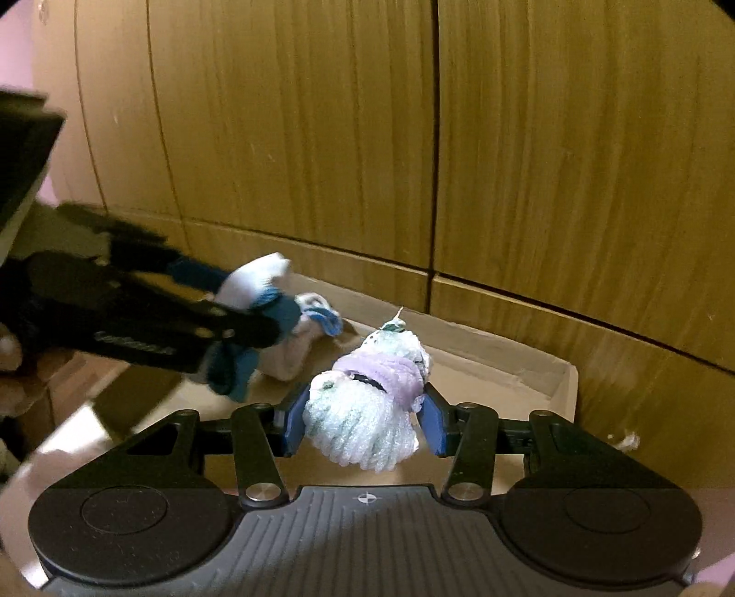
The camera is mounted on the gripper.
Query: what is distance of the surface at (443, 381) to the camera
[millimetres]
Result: 256 mm or so.
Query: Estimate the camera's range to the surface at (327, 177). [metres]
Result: Around 0.250 m.
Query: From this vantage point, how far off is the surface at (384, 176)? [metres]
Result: That's 0.227 m.
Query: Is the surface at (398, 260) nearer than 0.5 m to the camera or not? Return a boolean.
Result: true
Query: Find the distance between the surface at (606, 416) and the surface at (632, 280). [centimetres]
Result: Around 13.5 cm.
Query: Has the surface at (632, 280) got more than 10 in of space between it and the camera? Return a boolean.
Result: false
